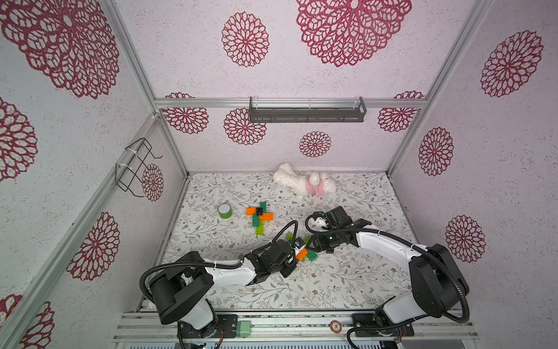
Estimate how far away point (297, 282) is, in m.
0.855
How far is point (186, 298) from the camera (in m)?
0.432
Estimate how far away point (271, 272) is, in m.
0.703
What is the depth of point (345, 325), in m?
0.769
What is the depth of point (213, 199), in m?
1.115
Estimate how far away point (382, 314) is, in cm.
66.9
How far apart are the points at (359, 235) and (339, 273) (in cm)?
32.9
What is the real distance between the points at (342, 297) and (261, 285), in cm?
31.2
